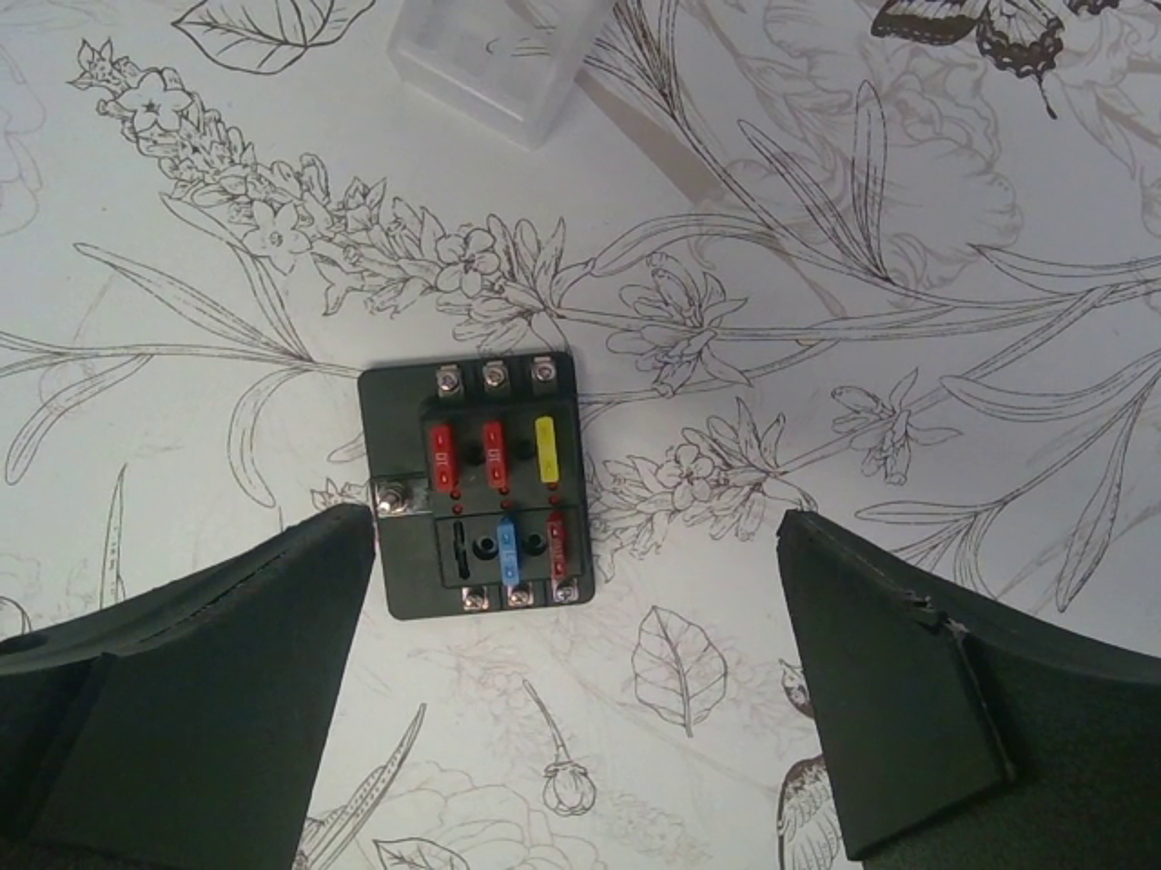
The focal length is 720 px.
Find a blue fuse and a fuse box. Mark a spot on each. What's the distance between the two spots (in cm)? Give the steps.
Blue fuse: pixel (510, 553), depth ~ 21.4 cm
Fuse box: pixel (474, 439), depth ~ 21.7 cm
Difference in the image plane ~ 3.6 cm
Depth difference = 21.7 - 21.4 = 0.3 cm
Distance = sqrt(difference in the image plane**2 + depth difference**2) = sqrt(3.6**2 + 0.3**2) = 3.6 cm
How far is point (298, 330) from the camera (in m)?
0.232
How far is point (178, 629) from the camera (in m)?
0.081
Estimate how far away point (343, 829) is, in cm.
25.7
